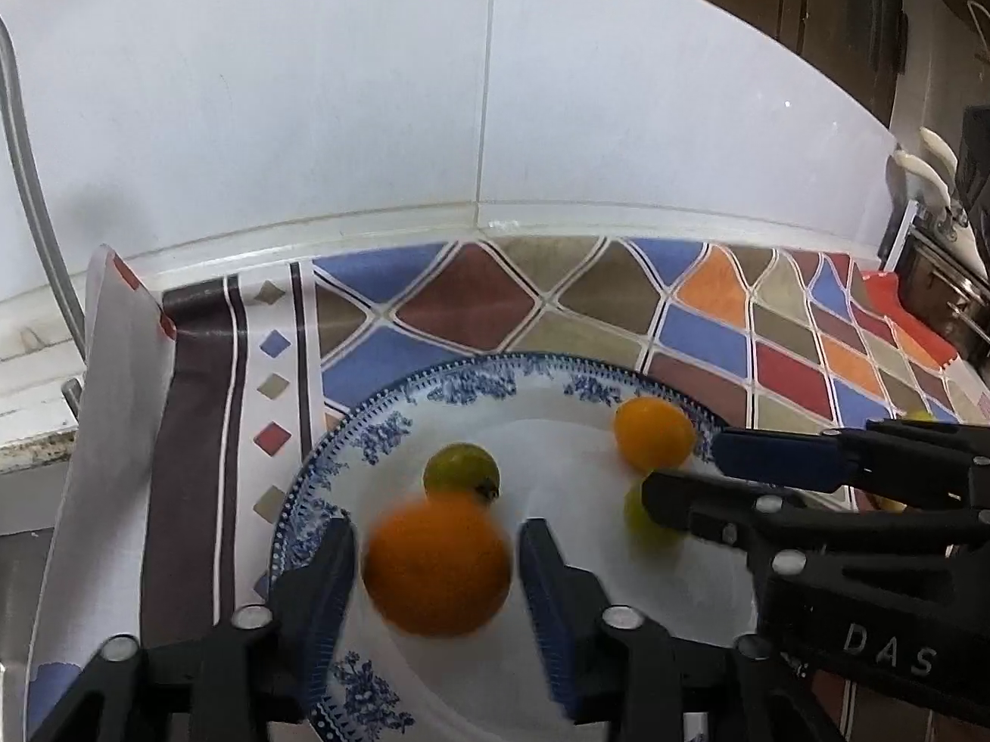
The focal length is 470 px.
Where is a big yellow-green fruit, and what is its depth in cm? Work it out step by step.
Location: (461, 467)
Edge pixels: (426, 466), (499, 475)
Apparent size = √((499 - 426)² + (475 - 466)²) = 74 px
Physical size ≈ 2.7 cm
Distance from the camera = focal length · physical size / apparent size = 470 · 2.7 / 74 = 17.1 cm
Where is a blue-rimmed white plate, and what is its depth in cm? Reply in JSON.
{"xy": [456, 733], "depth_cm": 11.3}
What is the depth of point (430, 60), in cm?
20.4
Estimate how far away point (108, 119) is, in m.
0.17
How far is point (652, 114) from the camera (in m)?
0.26
